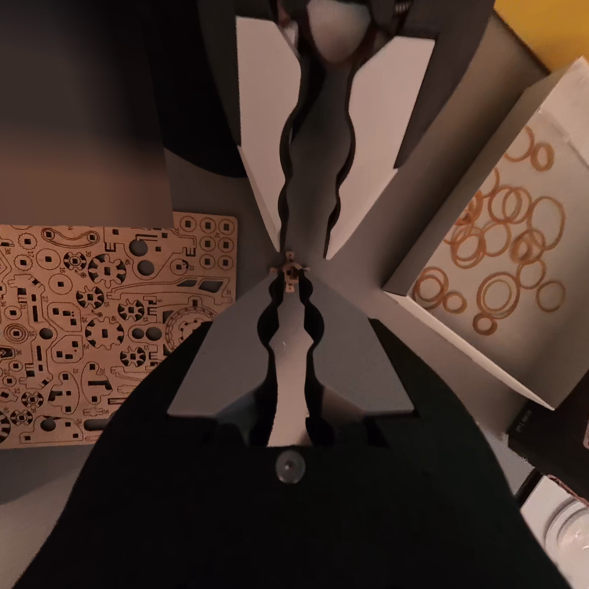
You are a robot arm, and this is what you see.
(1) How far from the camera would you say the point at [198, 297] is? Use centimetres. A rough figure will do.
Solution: About 17 centimetres.
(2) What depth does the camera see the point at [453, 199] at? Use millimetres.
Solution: Approximately 181 millimetres.
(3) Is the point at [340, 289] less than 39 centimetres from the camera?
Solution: yes
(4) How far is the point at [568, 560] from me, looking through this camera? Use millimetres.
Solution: About 272 millimetres.
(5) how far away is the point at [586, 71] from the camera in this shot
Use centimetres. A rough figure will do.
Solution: Its depth is about 16 centimetres.
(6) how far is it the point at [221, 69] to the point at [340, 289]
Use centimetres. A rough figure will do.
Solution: Close to 14 centimetres.
